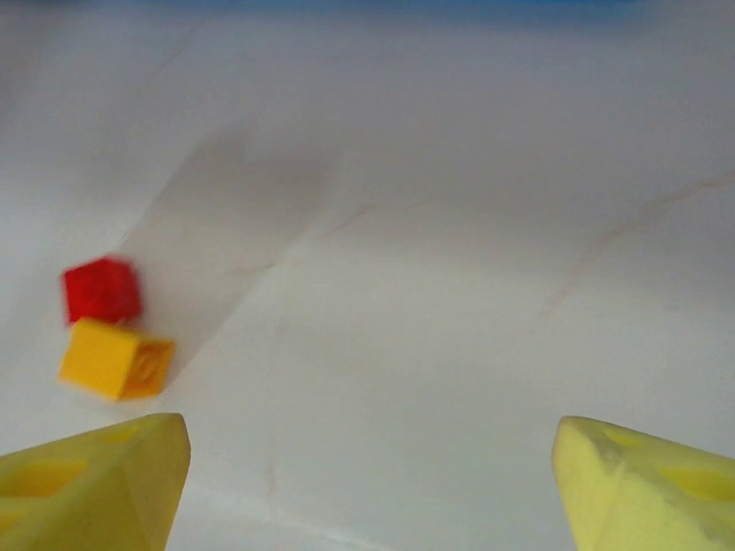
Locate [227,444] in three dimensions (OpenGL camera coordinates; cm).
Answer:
(-7.1, -8.8, -23.3)

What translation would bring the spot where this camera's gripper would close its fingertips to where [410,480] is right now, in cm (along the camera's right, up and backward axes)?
(2.0, -6.3, -11.9)

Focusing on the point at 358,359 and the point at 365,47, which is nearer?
the point at 358,359

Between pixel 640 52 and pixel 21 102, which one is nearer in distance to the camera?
pixel 640 52

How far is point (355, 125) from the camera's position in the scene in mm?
248

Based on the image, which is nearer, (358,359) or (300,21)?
(358,359)

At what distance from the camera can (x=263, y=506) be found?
0.737 feet

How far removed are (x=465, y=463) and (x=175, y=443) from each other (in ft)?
0.512

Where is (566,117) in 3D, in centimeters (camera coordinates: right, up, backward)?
(10.1, 8.0, -22.6)

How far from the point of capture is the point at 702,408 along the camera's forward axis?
193 millimetres

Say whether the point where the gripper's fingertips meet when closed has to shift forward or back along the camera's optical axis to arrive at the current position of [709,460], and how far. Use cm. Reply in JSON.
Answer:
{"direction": "back", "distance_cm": 2.2}

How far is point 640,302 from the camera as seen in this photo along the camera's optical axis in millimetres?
205

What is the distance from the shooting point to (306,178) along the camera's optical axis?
249 millimetres

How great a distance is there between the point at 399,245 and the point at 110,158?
0.190 meters

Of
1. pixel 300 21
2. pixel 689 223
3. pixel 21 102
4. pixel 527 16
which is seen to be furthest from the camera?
pixel 21 102

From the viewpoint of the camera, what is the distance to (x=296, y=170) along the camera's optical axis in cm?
25.1

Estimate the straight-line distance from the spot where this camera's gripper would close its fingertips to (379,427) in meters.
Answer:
0.132

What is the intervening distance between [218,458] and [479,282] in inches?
6.34

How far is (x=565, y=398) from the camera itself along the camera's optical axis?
0.205 meters

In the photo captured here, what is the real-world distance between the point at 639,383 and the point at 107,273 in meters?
0.267

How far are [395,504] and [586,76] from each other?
0.761 feet

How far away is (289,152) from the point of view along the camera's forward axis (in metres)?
0.254

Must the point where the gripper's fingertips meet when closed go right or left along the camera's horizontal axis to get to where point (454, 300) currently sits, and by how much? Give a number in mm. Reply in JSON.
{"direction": "right", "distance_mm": 42}

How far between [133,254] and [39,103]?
0.135 m

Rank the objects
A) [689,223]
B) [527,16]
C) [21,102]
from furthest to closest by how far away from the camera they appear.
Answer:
[21,102], [527,16], [689,223]

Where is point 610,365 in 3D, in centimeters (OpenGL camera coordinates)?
(11.1, -4.1, -20.3)

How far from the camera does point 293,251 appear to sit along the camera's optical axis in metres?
0.243
